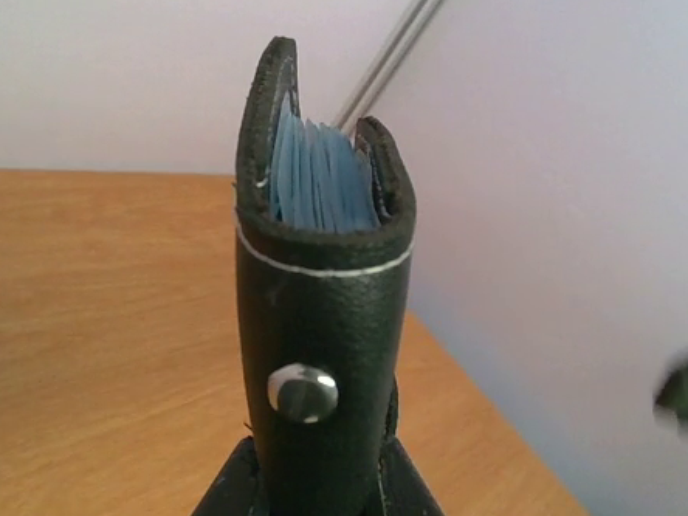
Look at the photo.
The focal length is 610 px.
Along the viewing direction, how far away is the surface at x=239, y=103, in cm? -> 77 centimetres
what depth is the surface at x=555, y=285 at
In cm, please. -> 78 centimetres
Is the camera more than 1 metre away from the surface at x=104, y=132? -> no
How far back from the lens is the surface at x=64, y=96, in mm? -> 595 millimetres
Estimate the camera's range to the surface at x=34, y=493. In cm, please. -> 39 centimetres
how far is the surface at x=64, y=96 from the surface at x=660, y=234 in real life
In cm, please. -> 67 centimetres
